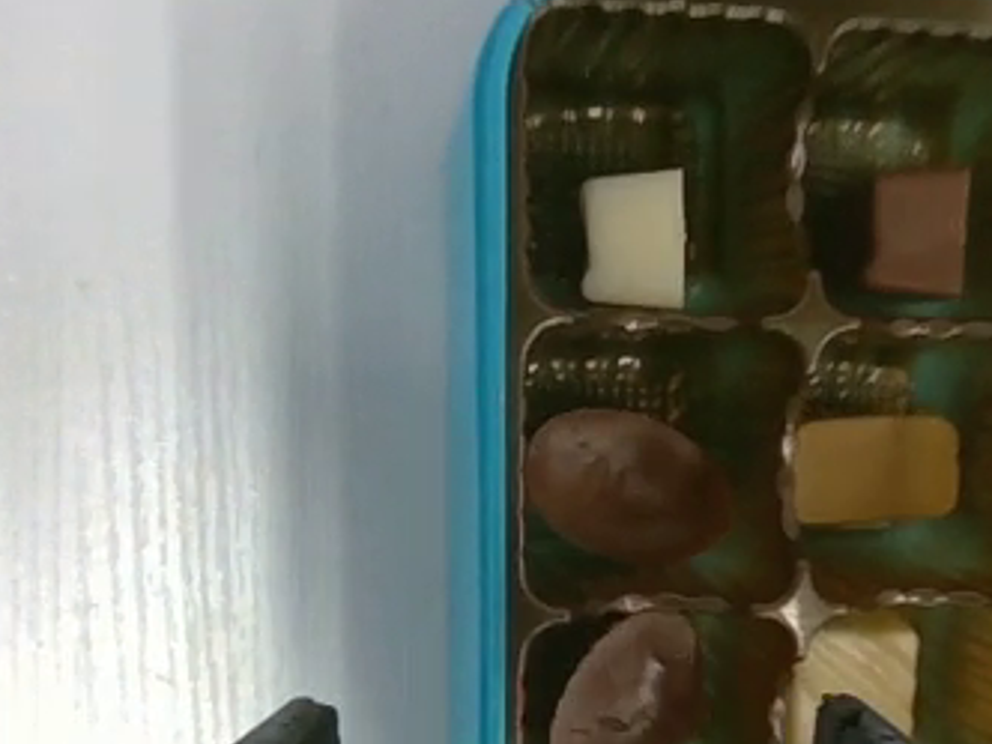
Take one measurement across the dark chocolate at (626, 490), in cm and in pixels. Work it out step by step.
Real span ≈ 2.3 cm
Endpoints: (605, 554), (649, 421)
Apparent span = √((649 − 605)² + (554 − 421)²) = 140 px
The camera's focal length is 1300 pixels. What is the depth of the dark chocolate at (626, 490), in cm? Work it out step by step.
Depth = focal length × real span ÷ apparent span = 1300 × 2.3 ÷ 140 = 21.4 cm
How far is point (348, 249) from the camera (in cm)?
22.2
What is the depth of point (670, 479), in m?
0.214
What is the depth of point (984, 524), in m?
0.226
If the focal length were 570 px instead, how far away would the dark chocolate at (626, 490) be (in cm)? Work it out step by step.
Depth = focal length × real span ÷ apparent span = 570 × 2.3 ÷ 140 = 9.4 cm
